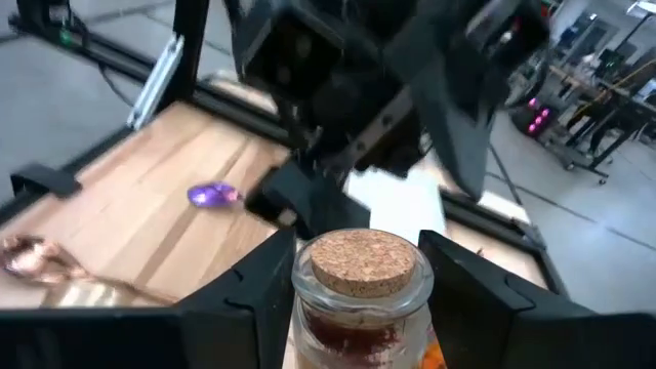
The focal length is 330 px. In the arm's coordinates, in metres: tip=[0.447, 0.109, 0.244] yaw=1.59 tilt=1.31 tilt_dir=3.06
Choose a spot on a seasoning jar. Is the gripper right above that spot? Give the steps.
Seasoning jar: pixel (363, 272)
Going straight down, the gripper lands: below the picture
Offset right in the picture ≈ -0.008 m
Offset up in the picture ≈ -0.026 m, after correcting for the viewing angle (in raw pixels, the point is above the landing spot)
Picture right, in the arm's axes = (cos(yaw), sin(yaw)) = (cos(1.59), sin(1.59)) = (-0.019, 1.000)
Picture up, in the arm's axes = (-sin(yaw), cos(yaw)) = (-1.000, -0.019)
Move = offset right * picture right + offset up * picture up = -0.008 * (-0.019, 1.000) + (-0.026) * (-1.000, -0.019) = (0.026, -0.008) m
Target = tip + move = (0.447, 0.109) + (0.026, -0.008) = (0.473, 0.101) m
Length of the move = sqrt(0.026^2 + (-0.008)^2) = 0.027 m
Lined up (within 0.02 m)? 0.027 >= 0.02, so no
